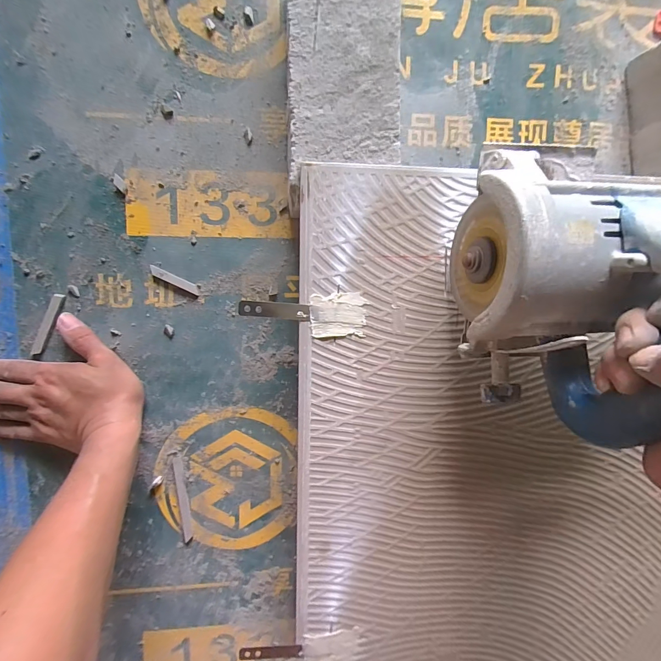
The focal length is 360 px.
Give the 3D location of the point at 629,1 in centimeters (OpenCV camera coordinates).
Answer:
(31.7, -35.2, 40.5)

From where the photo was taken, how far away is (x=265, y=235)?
365 millimetres

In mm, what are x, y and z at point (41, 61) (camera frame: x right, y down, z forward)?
(-272, -253, 312)

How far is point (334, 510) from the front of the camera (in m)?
0.343

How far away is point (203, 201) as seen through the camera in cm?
35.0

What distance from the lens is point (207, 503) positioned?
0.378 meters

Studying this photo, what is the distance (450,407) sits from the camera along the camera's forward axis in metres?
0.353

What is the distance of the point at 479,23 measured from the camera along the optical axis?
0.379 m

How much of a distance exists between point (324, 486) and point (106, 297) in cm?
28.4

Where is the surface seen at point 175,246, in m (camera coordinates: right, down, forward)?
(-0.158, -0.084, 0.348)

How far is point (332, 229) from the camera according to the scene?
1.050 feet

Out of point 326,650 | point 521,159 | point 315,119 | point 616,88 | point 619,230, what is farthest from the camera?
point 616,88

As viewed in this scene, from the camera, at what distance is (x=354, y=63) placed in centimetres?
31.8

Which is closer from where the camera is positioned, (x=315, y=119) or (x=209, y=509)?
(x=315, y=119)

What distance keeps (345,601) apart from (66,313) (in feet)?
1.289

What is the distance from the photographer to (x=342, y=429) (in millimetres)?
338

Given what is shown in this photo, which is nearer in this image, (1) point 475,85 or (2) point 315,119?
(2) point 315,119

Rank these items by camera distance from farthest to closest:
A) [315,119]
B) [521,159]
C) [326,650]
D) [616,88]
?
[616,88] → [326,650] → [315,119] → [521,159]

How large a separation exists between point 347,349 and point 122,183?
0.273m

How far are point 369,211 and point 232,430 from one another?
0.258 metres

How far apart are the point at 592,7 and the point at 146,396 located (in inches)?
24.39

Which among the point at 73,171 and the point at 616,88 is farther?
the point at 616,88

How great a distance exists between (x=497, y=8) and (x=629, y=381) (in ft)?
1.304
